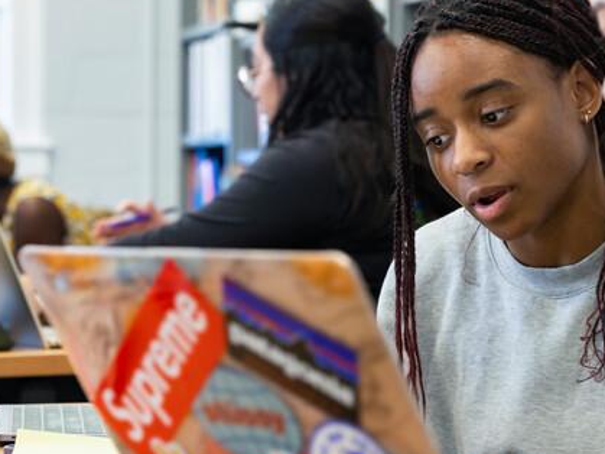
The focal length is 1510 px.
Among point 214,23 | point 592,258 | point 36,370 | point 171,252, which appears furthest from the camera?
point 214,23

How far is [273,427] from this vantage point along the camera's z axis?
771mm

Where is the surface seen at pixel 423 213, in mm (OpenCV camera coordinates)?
(186, -21, 2322)

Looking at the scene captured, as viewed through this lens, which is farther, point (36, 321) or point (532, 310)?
point (36, 321)

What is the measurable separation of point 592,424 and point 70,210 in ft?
8.27

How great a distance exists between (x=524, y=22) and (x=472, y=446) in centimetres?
42

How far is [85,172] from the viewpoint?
5.67m

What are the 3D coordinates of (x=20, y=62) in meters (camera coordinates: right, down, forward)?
(-1.04, -0.60, 5.68)

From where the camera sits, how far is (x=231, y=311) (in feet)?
2.51

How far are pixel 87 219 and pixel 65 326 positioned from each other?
3.10 m

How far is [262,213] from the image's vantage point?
278 cm

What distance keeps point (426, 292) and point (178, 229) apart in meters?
1.37

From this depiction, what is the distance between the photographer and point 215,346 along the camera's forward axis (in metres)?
0.78

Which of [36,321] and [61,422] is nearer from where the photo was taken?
[61,422]

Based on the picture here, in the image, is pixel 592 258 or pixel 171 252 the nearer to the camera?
pixel 171 252

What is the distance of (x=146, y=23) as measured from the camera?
18.8ft

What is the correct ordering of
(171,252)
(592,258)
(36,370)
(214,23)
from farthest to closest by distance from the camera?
1. (214,23)
2. (36,370)
3. (592,258)
4. (171,252)

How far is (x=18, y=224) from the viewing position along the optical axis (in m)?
3.43

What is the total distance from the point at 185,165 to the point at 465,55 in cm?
417

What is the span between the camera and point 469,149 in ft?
4.78

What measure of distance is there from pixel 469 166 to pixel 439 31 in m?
0.16

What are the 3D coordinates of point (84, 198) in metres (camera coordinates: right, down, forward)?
(-0.80, -0.10, 5.67)

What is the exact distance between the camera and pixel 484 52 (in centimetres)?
148
